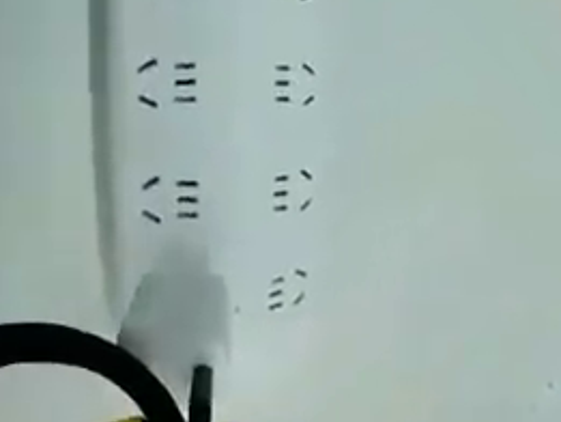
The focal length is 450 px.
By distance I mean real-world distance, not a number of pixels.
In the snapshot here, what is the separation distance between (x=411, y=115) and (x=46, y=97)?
0.186m

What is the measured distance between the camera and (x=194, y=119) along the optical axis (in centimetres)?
16.6

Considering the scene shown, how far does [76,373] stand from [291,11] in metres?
0.194

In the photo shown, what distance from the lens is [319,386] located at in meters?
0.265

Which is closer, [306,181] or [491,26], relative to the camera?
[306,181]

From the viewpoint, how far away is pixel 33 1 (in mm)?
151

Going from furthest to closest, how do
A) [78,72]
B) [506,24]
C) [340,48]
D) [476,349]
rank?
[476,349], [506,24], [340,48], [78,72]

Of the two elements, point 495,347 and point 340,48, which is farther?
point 495,347

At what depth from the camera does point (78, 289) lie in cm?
18.9

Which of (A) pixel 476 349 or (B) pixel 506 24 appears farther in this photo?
(A) pixel 476 349

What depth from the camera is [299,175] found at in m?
0.192

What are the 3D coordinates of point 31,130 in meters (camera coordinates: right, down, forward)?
(-0.100, -0.034, 0.164)

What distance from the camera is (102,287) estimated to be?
19.3 cm

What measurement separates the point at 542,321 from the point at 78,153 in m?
0.411

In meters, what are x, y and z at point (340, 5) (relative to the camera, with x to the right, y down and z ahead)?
(0.034, -0.101, 0.210)

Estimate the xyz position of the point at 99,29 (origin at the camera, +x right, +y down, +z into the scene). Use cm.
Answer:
(-7.1, -7.6, 16.6)

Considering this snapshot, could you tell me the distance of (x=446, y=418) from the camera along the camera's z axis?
0.342 meters

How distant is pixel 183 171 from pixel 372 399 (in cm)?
21.4

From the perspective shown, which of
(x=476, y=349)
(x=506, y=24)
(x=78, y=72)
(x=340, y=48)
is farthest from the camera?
(x=476, y=349)

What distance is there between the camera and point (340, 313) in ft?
0.840

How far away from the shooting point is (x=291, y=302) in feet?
0.678

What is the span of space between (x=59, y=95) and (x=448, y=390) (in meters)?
0.338

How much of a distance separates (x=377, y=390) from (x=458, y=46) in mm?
225
